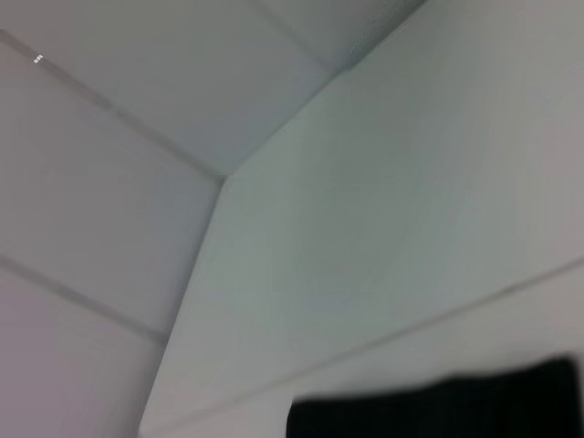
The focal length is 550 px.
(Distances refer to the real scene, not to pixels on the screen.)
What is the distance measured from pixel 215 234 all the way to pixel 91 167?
0.265m

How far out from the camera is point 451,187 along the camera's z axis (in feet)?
1.809

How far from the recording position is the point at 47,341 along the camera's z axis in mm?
893

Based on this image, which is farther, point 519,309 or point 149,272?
point 149,272

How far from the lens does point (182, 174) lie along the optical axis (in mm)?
1183

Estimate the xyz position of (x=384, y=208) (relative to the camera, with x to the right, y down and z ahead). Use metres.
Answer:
(0.100, -0.013, 0.633)

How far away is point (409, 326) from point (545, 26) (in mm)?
332

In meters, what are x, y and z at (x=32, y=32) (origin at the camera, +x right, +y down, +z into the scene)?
(-0.484, -0.343, 1.019)

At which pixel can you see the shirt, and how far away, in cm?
(438, 411), 42.1 cm

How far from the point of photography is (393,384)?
476 mm

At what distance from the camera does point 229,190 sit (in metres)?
1.168

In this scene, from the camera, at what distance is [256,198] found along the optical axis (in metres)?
1.004

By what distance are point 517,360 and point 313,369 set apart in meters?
0.247

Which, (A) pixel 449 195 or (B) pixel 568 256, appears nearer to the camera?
(B) pixel 568 256

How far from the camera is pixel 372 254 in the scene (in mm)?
604

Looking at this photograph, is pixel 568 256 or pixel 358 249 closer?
pixel 568 256

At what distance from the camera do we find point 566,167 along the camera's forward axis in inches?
17.43

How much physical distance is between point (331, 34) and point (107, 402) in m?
0.713
